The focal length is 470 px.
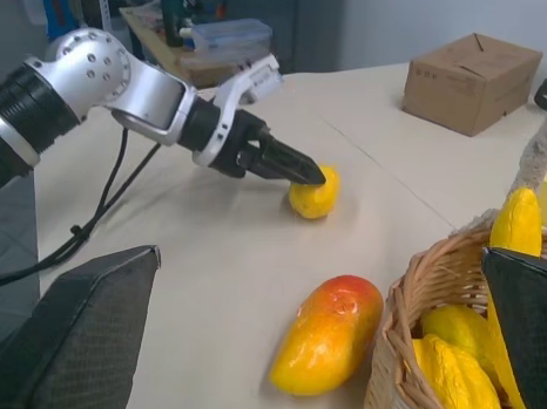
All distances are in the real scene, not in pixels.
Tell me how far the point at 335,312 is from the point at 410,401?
0.107 metres

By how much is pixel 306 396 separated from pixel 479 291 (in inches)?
5.72

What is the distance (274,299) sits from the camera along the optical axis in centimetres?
38.6

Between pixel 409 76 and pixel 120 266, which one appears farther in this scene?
pixel 409 76

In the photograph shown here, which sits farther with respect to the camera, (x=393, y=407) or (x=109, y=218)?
(x=109, y=218)

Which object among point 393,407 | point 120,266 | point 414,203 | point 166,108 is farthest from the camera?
point 414,203

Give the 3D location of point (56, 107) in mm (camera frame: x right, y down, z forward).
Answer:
(-160, -72, 353)

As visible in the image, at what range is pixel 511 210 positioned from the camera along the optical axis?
0.281 meters

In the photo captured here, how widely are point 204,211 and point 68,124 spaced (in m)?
0.162

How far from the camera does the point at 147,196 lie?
501 millimetres

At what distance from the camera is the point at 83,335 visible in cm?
6.5

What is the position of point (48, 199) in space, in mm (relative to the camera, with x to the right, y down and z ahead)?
(-234, -5, 492)

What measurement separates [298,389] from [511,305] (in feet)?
0.739

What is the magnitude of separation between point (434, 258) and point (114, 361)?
0.820 ft

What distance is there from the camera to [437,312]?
30.9 cm

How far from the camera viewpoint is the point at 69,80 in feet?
1.160

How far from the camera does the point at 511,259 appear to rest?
9.0 centimetres

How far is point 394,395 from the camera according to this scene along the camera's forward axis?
0.225m

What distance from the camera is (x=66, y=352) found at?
0.061m

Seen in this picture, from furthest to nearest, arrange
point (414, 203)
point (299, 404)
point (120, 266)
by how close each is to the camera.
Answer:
1. point (414, 203)
2. point (299, 404)
3. point (120, 266)

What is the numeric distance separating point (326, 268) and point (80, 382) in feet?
1.200

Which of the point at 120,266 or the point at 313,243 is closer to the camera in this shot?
the point at 120,266

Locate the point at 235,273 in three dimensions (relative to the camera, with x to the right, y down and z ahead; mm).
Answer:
(-33, 61, 410)
